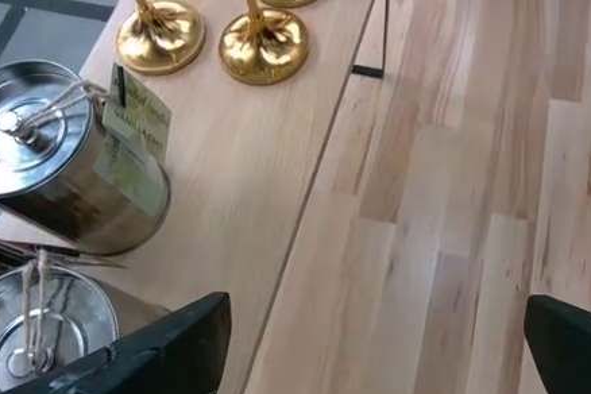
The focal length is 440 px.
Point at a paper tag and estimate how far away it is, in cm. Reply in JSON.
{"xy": [139, 122], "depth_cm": 23.8}
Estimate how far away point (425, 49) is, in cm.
50.4
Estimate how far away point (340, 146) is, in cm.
46.9
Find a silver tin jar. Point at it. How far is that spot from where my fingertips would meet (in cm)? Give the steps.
Where the fingertips would meet: pixel (382, 323), depth ≈ 11.0 cm
Silver tin jar: pixel (61, 174), depth ≈ 19.8 cm
Forward = object depth - fingertip depth = 19.8 - 11.0 = 8.8 cm
Right of the fingertips ≈ -13.8 cm
Down from the fingertips ≈ -5.2 cm
Straight-line distance = sqrt(forward^2 + right^2 + down^2) = sqrt(8.8^2 + (-13.8)^2 + (-5.2)^2) = 17.2 cm
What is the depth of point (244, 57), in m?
0.32
